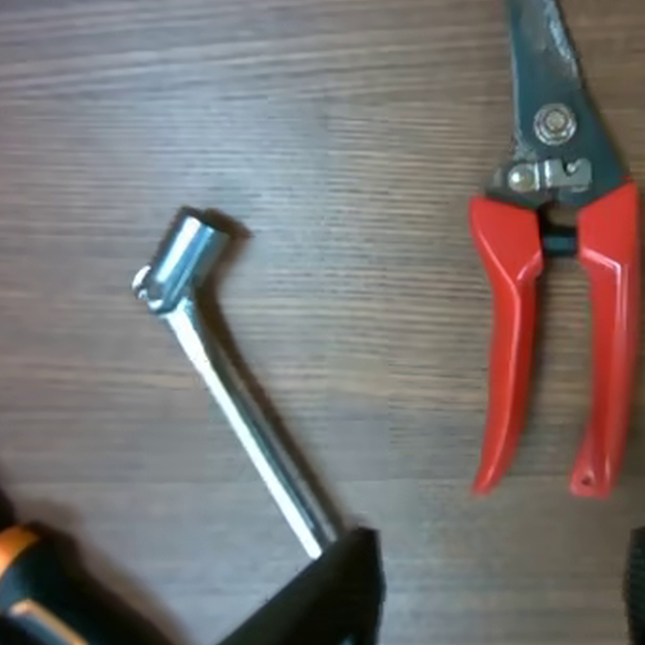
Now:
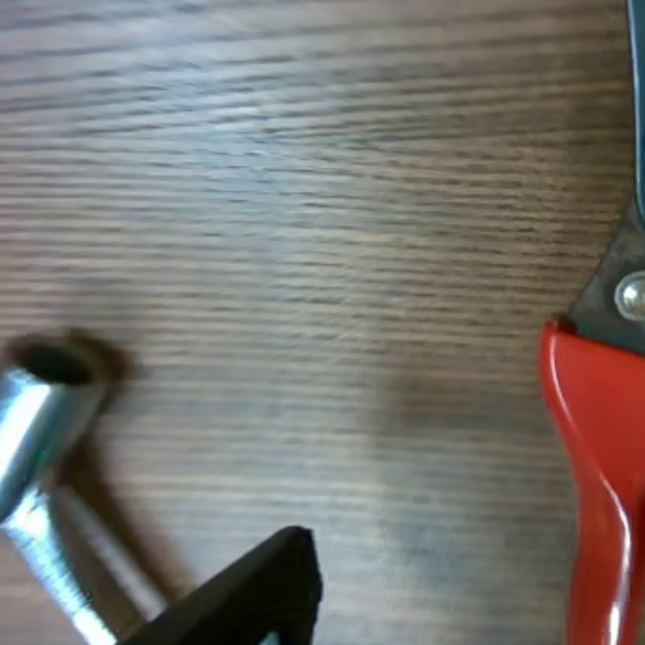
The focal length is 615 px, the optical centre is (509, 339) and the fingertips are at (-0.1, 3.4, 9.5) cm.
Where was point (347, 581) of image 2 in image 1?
[360, 369]
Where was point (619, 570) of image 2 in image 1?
[514, 319]
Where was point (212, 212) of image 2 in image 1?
[290, 141]
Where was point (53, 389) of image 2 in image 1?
[203, 226]
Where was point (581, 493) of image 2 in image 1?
[492, 281]
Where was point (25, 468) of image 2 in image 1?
[185, 276]
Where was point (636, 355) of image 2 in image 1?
[518, 207]
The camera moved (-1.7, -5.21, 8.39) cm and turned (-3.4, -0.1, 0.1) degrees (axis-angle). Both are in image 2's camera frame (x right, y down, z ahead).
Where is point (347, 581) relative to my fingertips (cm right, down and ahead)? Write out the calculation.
Same point in image 1: (360, 369)
Lens distortion: small
With the camera's turn undone = (360, 369) rotated by (3.4, 0.1, -0.1) degrees = (361, 333)
Disparity in y = 333 - 581 = -248 px
Pixels from centre = 333 - 339 = -6 px
Depth = (focal length · move down - pixels from centre · move ahead) / disparity = (615 · (-5.21) - (-6) · 8.39) / (-248) = (-3204.15 - (-50.34)) / (-248) = -3153.81 / (-248) = 12.7 cm
Right of the camera = (x - centre x) · depth / focal length = (347 - 509) · 12.7 / 615 = -3.3 cm
Down from the camera = (y - centre y) · depth / focal length = (581 - 339) · 12.7 / 615 = 5.0 cm
Offset = (right, down, depth) - fingertips = (-3.3, 5.0, 12.7) - (-0.1, 3.4, 9.5) = (-3.2, 1.6, 3.2) cm
Between the fingers? no
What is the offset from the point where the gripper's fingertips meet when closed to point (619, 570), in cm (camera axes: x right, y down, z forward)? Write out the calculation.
Same point in image 1: (514, 319)
Lens distortion: small
With the camera's turn undone = (514, 319) rotated by (3.4, 0.1, -0.1) degrees = (515, 282)
Disparity in y = 282 - 570 = -288 px
Pixels from centre = 282 - 339 = -57 px
Depth = (focal length · move down - pixels from centre · move ahead) / disparity = (615 · (-5.21) - (-57) · 8.39) / (-288) = (-3204.15 - (-478.23)) / (-288) = -2725.92 / (-288) = 9.5 cm
Right of the camera = (x - centre x) · depth / focal length = (619 - 509) · 9.5 / 615 = 1.7 cm
Down from the camera = (y - centre y) · depth / focal length = (570 - 339) · 9.5 / 615 = 3.6 cm
Offset = (right, down, depth) - fingertips = (1.7, 3.6, 9.5) - (-0.1, 3.4, 9.5) = (1.8, 0.2, 0.0) cm
Between the fingers? yes
